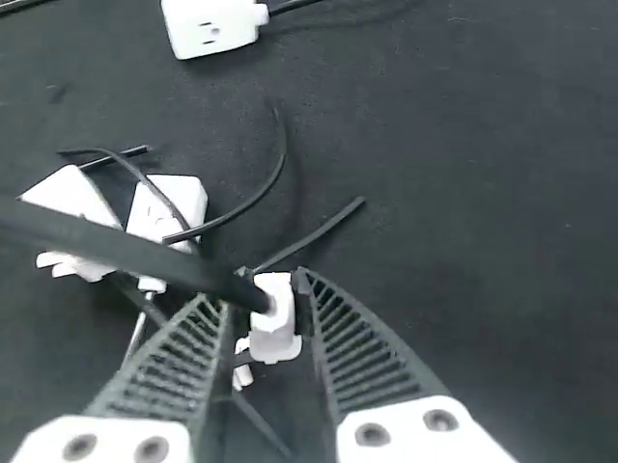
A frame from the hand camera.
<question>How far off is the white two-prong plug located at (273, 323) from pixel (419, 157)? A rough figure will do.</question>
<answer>15 cm.</answer>
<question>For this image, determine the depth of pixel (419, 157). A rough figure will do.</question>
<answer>24 cm.</answer>
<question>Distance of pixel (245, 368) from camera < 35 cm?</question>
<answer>Yes.</answer>
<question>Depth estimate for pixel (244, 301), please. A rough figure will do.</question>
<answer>10 cm.</answer>
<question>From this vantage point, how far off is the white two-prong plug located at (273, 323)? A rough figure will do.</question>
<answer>12 cm.</answer>
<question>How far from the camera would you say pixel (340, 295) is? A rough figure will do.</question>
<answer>11 cm.</answer>
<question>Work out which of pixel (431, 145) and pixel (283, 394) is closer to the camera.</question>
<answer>Pixel (283, 394).</answer>
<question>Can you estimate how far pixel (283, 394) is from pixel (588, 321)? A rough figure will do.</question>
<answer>14 cm.</answer>
